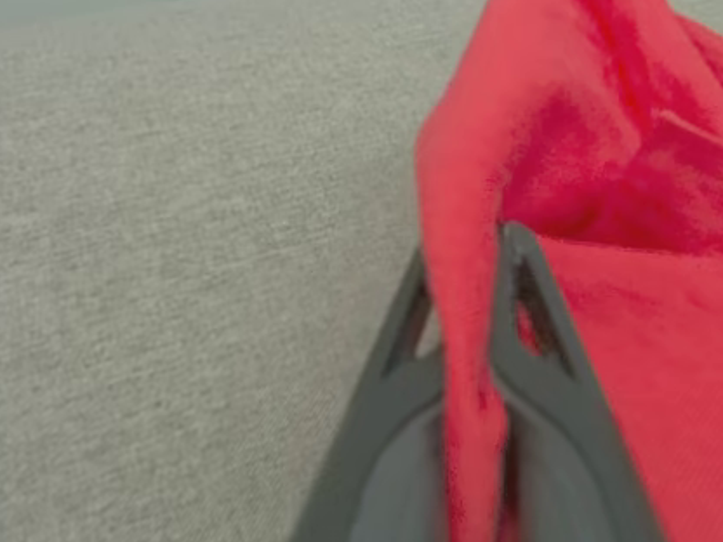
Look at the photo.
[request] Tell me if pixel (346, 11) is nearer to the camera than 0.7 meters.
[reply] Yes
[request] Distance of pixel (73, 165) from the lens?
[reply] About 237 millimeters
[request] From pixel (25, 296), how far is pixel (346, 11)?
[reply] About 163 millimeters
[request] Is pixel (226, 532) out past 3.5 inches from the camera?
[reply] Yes
